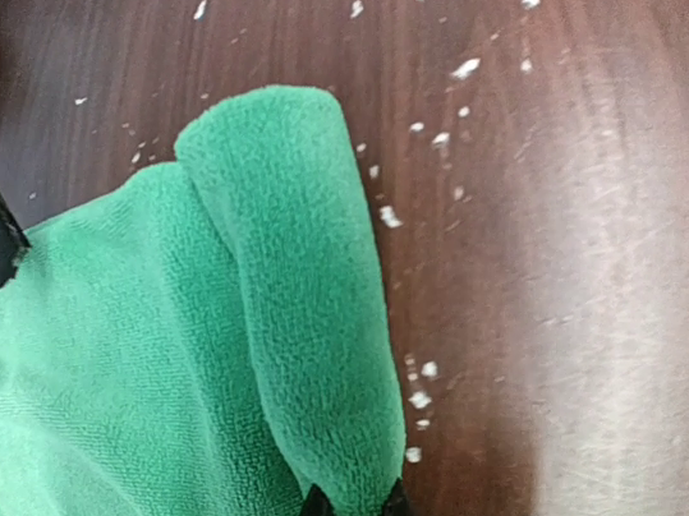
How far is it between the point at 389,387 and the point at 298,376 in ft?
0.07

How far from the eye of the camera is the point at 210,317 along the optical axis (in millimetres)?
113

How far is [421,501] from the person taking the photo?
0.10m

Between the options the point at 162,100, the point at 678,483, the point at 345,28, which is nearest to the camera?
the point at 678,483

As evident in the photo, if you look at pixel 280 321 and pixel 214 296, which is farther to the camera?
pixel 214 296

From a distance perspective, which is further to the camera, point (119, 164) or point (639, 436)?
point (119, 164)

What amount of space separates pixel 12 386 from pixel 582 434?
0.718 feet

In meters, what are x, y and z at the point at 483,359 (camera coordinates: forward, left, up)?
(0.099, -0.034, -0.025)

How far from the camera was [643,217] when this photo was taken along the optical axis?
0.09 meters

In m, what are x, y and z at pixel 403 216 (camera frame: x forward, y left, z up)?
(0.109, -0.015, 0.011)

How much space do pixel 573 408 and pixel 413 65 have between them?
0.328 feet

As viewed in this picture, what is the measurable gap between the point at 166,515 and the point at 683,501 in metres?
0.15

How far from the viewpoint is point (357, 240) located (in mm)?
103

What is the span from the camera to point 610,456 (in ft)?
0.28

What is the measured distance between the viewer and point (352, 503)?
0.264ft

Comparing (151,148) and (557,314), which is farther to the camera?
(151,148)

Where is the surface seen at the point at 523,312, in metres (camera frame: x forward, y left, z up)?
(0.097, -0.043, -0.013)

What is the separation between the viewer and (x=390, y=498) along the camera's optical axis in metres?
0.08

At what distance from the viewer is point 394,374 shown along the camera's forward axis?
0.332ft

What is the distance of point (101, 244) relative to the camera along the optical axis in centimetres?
13.4

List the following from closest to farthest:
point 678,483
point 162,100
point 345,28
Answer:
point 678,483
point 345,28
point 162,100

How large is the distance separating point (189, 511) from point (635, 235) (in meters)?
0.15
